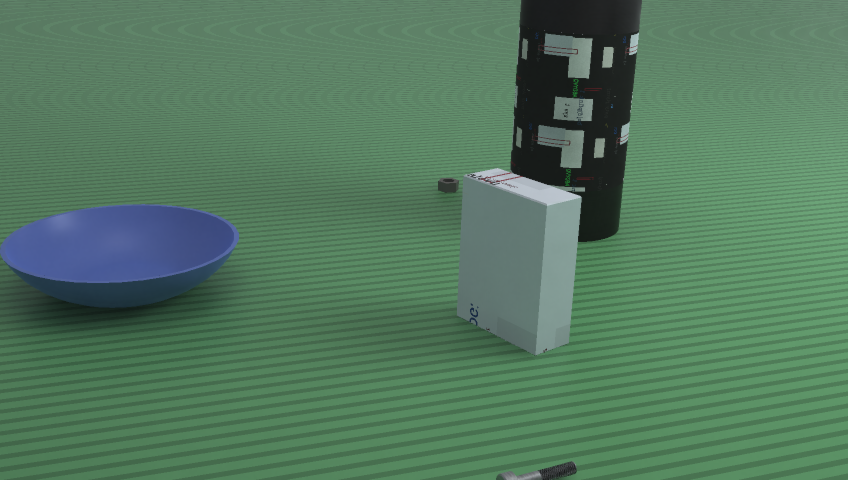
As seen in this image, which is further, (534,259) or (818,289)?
(818,289)

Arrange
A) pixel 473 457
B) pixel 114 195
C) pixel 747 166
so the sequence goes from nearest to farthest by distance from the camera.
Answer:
pixel 473 457 < pixel 114 195 < pixel 747 166

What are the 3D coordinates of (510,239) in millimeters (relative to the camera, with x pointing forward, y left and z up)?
(580, -49, 0)

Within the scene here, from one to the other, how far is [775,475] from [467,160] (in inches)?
21.60

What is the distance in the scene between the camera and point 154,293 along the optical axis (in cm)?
60.1

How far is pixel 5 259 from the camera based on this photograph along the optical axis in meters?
0.609

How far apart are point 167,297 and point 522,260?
21.7 cm

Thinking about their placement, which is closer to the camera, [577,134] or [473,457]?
[473,457]

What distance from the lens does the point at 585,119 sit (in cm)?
73.5

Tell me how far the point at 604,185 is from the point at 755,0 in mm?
1824

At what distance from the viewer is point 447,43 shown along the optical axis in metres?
1.638

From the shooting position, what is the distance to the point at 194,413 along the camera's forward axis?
51.0 centimetres

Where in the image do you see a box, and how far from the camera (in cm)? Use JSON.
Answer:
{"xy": [518, 258], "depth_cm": 57.8}

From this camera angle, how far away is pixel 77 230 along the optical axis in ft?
2.275

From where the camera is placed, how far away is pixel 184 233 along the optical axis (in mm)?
704

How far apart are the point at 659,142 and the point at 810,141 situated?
0.170m

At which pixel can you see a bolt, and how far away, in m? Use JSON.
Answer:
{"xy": [542, 473], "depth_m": 0.455}

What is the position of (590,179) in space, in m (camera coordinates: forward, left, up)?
(0.752, -0.123, 0.045)

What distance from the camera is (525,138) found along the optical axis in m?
0.760
